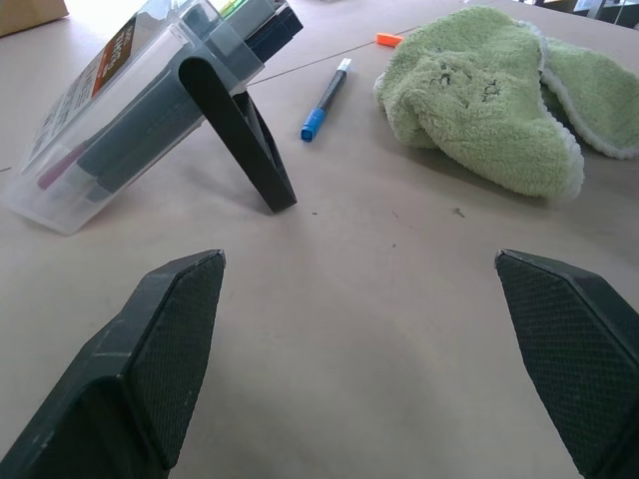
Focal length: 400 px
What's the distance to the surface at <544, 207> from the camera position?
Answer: 20.3 cm
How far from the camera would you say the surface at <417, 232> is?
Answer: 19.0 cm
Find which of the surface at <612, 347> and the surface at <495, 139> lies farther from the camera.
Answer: the surface at <495, 139>
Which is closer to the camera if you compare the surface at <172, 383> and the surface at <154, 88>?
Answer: the surface at <172, 383>
